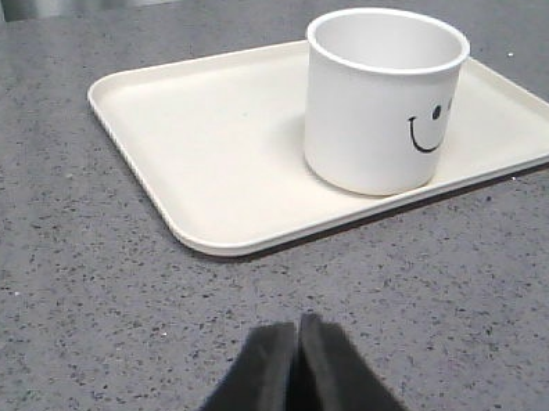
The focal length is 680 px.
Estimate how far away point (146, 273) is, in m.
0.353
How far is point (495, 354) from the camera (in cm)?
32.2
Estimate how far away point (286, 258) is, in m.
0.369
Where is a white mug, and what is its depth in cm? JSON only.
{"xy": [372, 100], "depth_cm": 37.0}
